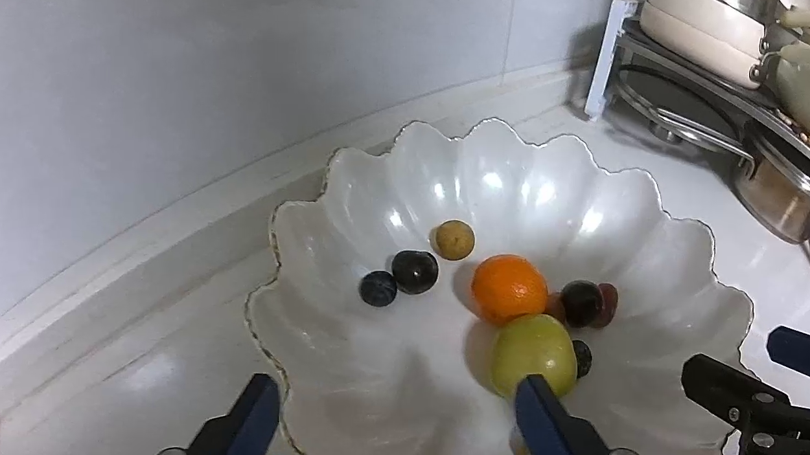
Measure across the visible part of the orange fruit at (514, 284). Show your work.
Real span ~ 4.1 cm
Edges: (473, 297), (542, 277)
Span in the image = sqrt((542 - 473)**2 + (297 - 277)**2) = 72 px
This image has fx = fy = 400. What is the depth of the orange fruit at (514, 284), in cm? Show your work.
Depth = focal length * real span / span in the image = 400 * 4.1 / 72 = 22.8 cm
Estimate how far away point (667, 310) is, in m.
0.223
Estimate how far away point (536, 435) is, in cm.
9.3
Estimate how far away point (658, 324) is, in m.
0.223
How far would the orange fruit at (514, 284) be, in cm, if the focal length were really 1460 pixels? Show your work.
Depth = focal length * real span / span in the image = 1460 * 4.1 / 72 = 83.1 cm
